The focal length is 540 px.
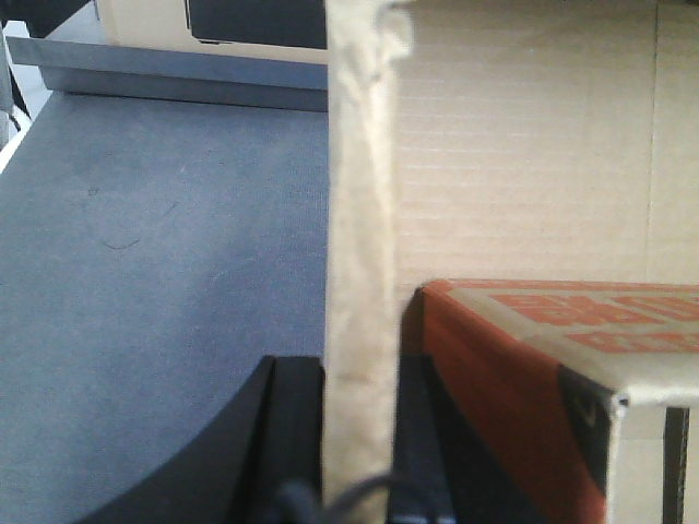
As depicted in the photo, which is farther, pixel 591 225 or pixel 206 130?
pixel 206 130

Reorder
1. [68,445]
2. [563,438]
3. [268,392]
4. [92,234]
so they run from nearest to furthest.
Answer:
[268,392], [563,438], [68,445], [92,234]

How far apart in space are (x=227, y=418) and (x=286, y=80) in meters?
0.708

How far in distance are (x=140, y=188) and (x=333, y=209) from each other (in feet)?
2.151

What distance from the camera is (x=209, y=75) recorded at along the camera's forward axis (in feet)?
2.448

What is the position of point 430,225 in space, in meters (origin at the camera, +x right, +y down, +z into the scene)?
(0.043, -0.006, 0.248)

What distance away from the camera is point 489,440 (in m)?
0.154

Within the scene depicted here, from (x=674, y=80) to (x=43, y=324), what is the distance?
565 mm

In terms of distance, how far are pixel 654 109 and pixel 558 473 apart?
0.218 m

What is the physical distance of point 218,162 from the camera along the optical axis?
2.383ft

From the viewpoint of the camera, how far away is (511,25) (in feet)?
0.817

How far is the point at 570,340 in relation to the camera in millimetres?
136

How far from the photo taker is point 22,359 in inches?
20.51

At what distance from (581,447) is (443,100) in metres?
0.174

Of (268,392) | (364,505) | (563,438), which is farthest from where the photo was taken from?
(563,438)

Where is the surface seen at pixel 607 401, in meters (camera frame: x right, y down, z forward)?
(0.051, 0.031, 0.104)

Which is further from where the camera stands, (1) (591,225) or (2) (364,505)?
(1) (591,225)

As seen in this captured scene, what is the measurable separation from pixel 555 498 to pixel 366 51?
0.105 metres

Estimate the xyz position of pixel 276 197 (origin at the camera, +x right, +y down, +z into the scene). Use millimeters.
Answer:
(-77, -53, 691)

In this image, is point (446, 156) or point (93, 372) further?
point (93, 372)

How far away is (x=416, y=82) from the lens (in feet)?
0.805

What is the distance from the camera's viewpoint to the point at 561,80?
0.259 meters

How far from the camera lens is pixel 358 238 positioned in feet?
0.267
